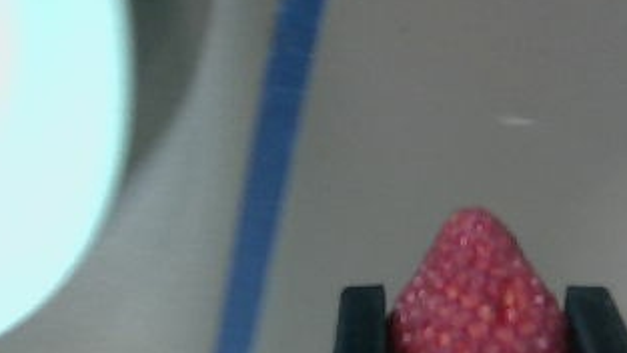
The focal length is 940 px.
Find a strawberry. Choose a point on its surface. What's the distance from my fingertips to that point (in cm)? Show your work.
Where the fingertips would meet: at (477, 341), depth ≈ 15.9 cm
Strawberry: at (477, 321), depth ≈ 13.6 cm
Ahead = object depth − fingertip depth = 13.6 − 15.9 = -2.3 cm
Right of the fingertips ≈ -0.2 cm
Down from the fingertips ≈ -0.9 cm
Straight-line distance = √(ahead² + right² + down²) = √((-2.3)² + (-0.2)² + (-0.9)²) = 2.5 cm
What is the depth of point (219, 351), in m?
0.241
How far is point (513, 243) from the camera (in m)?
0.150
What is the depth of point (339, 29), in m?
0.193
